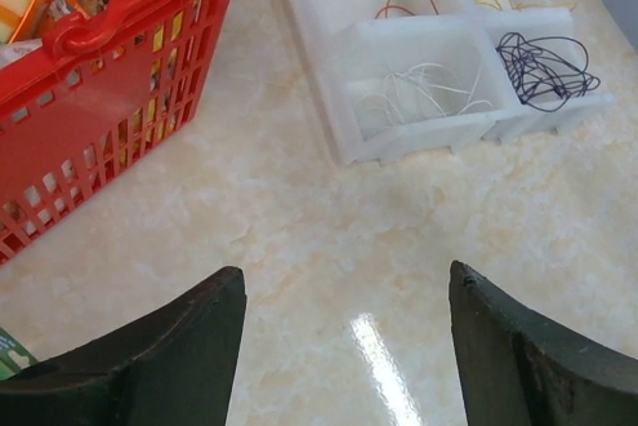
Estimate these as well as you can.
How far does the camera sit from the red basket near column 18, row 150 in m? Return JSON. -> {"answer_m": 0.290}
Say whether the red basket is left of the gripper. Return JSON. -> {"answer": true}
